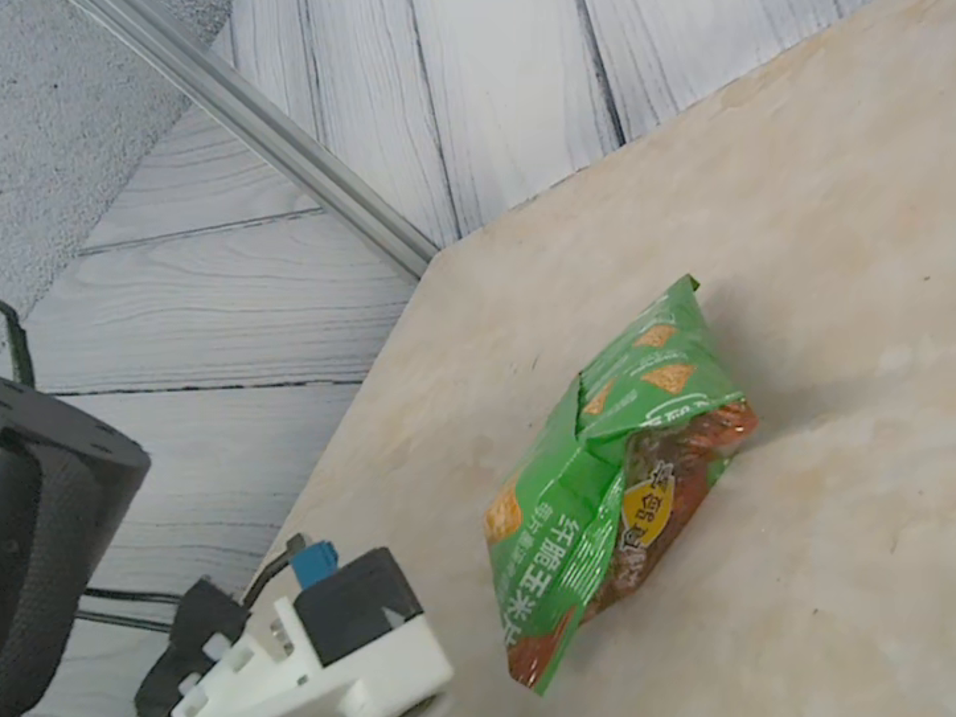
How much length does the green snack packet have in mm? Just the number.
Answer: 110
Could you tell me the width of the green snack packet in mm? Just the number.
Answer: 58
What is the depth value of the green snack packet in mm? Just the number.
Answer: 273
